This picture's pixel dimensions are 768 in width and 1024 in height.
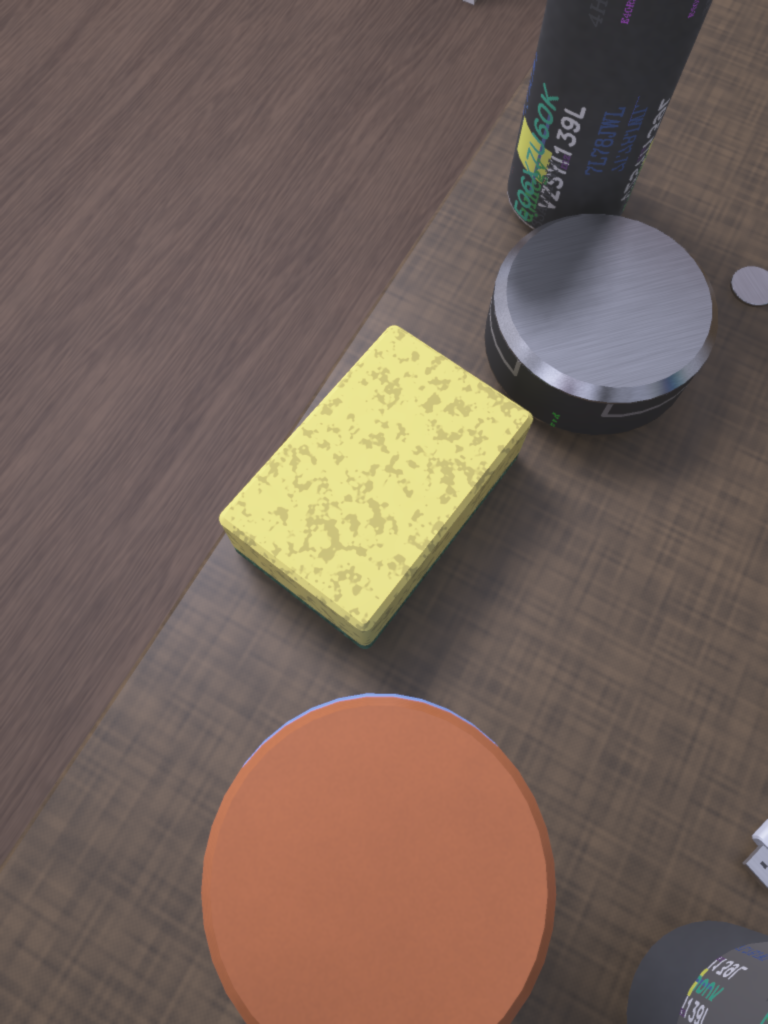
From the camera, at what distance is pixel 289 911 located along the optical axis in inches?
5.43

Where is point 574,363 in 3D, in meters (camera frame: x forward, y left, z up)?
(0.279, -0.069, 0.054)

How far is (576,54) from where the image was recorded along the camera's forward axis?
26.0cm

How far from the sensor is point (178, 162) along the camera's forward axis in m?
1.175

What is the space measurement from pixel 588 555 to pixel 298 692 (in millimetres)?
118

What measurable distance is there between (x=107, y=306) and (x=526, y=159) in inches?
35.45

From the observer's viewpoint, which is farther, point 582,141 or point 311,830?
point 582,141

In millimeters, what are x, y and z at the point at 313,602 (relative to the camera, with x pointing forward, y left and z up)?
(264, 24, -31)

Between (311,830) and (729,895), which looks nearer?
(311,830)

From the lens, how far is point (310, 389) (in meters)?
1.041

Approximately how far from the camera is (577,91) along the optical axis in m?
0.271

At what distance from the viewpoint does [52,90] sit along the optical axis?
1.222 m

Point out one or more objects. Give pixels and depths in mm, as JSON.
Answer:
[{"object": "sponge", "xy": [376, 484], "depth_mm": 263}, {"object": "jar", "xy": [378, 872], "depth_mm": 140}]

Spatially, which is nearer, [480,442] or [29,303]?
[480,442]

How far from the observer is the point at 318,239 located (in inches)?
44.41

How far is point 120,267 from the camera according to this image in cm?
110.6

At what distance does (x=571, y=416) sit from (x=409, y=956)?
8.08 inches
